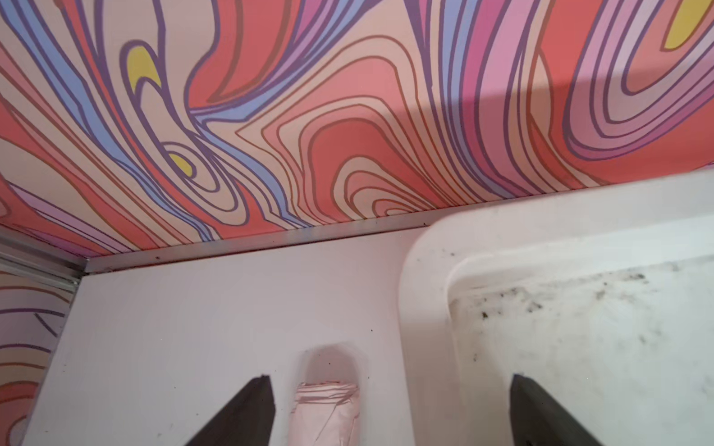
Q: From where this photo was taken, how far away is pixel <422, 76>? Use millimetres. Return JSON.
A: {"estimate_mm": 264}
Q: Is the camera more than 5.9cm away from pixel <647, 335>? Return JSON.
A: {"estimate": true}
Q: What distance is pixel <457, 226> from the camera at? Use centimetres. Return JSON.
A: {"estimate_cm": 9.1}
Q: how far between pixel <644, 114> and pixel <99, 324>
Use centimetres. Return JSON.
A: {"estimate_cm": 69.1}
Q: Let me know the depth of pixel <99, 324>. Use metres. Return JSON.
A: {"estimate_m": 0.425}
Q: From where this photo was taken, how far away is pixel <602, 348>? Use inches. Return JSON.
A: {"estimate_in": 3.8}
